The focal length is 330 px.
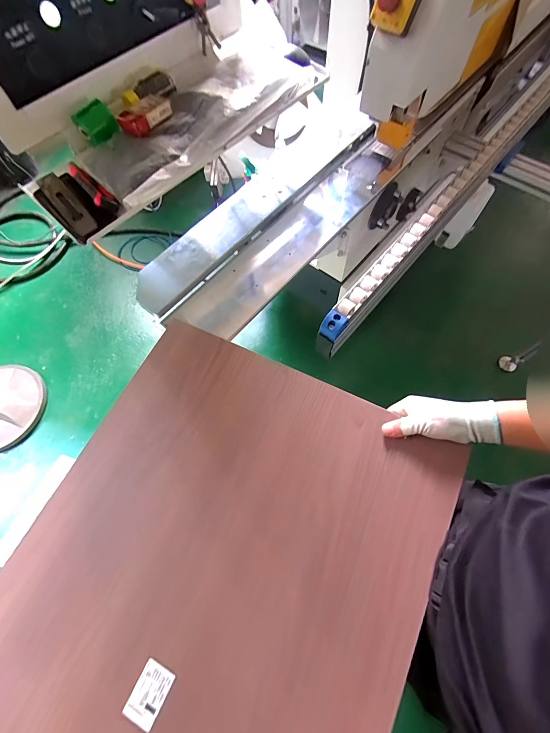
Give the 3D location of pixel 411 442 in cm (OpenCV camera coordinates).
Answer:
(21.2, 11.8, 50.6)

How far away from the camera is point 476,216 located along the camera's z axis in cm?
163.1

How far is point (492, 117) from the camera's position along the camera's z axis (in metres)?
1.571

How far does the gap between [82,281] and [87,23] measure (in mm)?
1726

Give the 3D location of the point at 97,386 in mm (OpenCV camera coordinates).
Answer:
(-939, 108, 1727)

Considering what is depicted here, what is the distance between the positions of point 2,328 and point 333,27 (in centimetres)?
220.2

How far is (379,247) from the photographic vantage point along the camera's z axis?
1.140 metres

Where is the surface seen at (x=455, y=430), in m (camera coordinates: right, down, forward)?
(0.263, 0.093, 0.476)

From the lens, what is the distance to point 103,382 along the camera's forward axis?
1.736 m

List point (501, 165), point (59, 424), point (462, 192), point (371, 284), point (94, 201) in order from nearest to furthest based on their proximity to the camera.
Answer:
point (94, 201) → point (371, 284) → point (462, 192) → point (501, 165) → point (59, 424)

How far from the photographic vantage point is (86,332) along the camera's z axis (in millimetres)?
1866

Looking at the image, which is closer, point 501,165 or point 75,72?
point 75,72

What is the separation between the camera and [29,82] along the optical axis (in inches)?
22.36

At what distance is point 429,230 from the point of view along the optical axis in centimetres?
76.0

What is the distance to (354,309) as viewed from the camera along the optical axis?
667 mm

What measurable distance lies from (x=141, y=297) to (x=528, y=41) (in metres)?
1.719

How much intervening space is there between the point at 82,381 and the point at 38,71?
1453 mm

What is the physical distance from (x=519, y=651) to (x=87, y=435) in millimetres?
1739

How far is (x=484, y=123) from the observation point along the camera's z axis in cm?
158.0

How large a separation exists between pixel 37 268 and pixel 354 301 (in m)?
2.420

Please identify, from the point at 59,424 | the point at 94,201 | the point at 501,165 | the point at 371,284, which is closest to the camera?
the point at 94,201

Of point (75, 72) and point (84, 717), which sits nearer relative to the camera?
point (84, 717)
